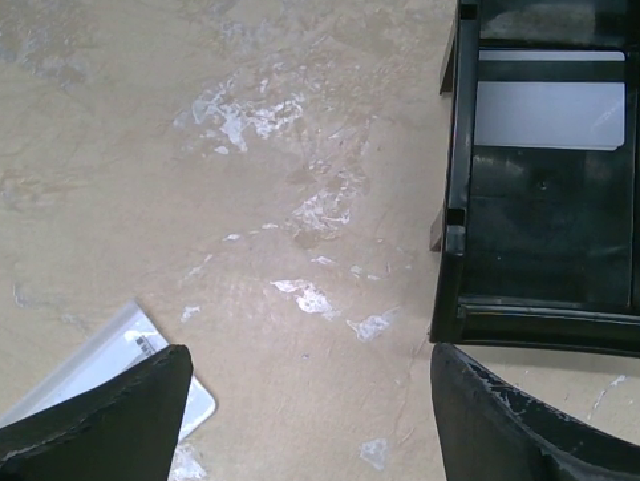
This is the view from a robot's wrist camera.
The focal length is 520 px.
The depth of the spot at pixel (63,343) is 31.3 cm.
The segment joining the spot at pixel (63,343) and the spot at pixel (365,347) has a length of 18.3 cm.
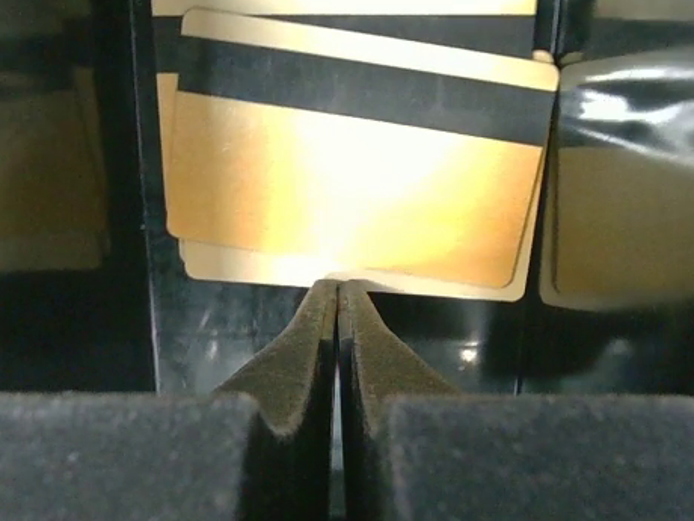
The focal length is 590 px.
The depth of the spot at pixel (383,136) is 13.6 cm.
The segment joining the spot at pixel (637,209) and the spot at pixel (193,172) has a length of 9.6 cm.
